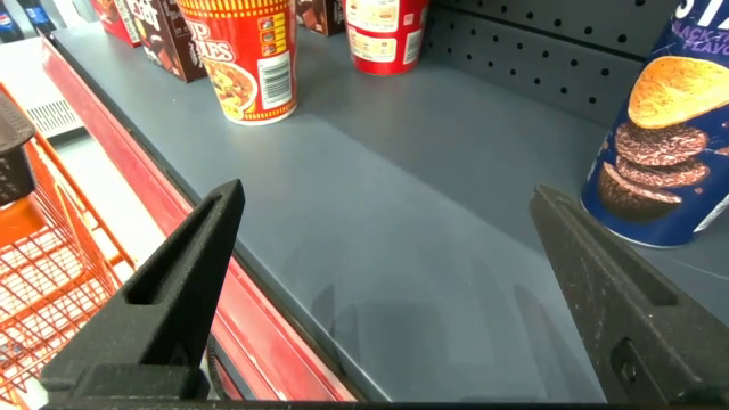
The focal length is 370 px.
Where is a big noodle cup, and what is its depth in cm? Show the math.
Position in the image: (385, 22)
Edges: (349, 37), (422, 37)
Size in pixels = 422 - 349 = 73 px
True size ≈ 7.5 cm
Distance from the camera = focal length * true size / size in pixels = 370 * 7.5 / 73 = 38.0 cm
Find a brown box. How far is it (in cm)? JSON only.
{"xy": [171, 49], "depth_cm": 33.3}
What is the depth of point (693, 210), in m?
0.196
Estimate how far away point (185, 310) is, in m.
0.081
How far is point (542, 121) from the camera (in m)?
0.291
